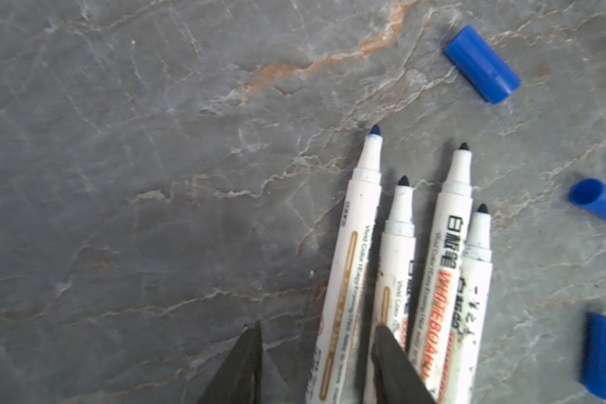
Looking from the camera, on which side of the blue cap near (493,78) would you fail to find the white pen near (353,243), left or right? right
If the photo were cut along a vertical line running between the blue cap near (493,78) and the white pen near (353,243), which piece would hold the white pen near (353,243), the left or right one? left
